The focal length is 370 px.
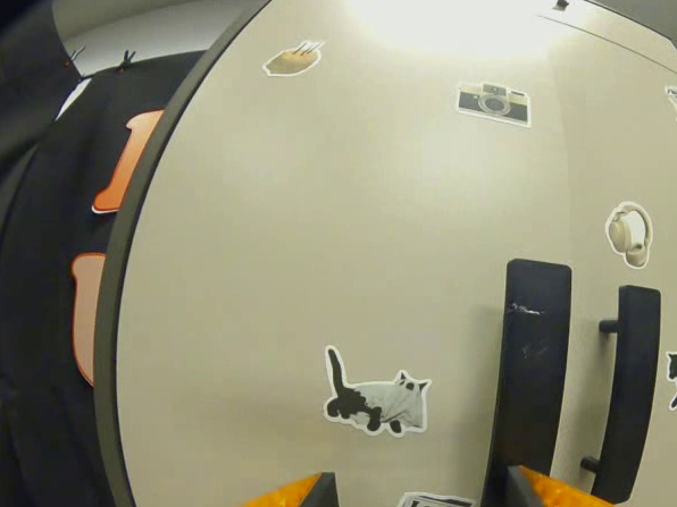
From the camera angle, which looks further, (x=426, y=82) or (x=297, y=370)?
(x=426, y=82)

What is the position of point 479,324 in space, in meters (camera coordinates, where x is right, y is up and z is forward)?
(0.070, -0.040, 0.168)

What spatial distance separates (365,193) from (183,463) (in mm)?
198

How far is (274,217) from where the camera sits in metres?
0.196

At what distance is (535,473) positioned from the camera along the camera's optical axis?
0.337ft

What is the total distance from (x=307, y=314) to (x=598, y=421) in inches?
6.97

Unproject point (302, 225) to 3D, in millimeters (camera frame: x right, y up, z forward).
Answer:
(-19, 17, 193)

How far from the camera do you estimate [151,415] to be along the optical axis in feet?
0.552

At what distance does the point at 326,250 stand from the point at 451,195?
76mm

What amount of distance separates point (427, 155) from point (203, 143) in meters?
0.140

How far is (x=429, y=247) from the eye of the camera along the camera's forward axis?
0.183m

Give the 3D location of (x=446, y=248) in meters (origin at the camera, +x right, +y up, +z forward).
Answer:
(0.056, 0.003, 0.182)

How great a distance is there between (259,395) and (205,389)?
0.103 ft

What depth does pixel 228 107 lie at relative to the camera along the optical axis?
0.742 ft

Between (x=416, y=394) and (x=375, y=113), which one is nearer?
(x=416, y=394)

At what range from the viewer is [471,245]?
7.16 inches

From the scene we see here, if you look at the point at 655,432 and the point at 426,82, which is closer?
the point at 655,432

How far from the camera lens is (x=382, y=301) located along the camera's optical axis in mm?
177

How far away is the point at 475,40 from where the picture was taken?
24.3 centimetres

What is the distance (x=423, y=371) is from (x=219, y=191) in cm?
15.9

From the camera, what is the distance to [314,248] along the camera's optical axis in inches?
7.40
